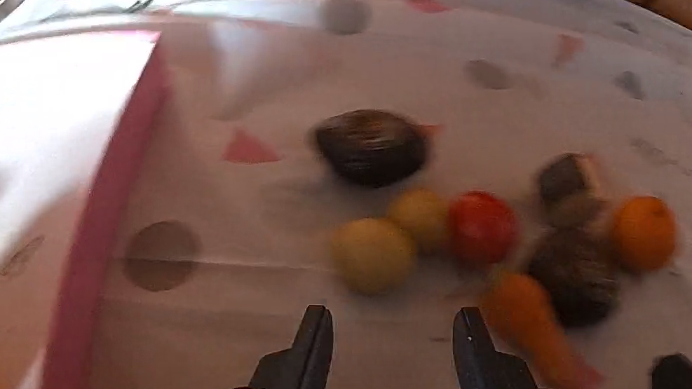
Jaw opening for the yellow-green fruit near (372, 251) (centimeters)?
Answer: 2.8 centimeters, roughly.
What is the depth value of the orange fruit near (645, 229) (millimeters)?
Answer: 175 millimeters, roughly.
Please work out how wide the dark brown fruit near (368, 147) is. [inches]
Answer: Maybe 1.6 inches.
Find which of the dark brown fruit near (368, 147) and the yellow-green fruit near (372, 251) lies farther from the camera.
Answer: The dark brown fruit is further.
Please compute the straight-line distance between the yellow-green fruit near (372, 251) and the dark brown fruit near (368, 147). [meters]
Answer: Close to 0.045 meters.
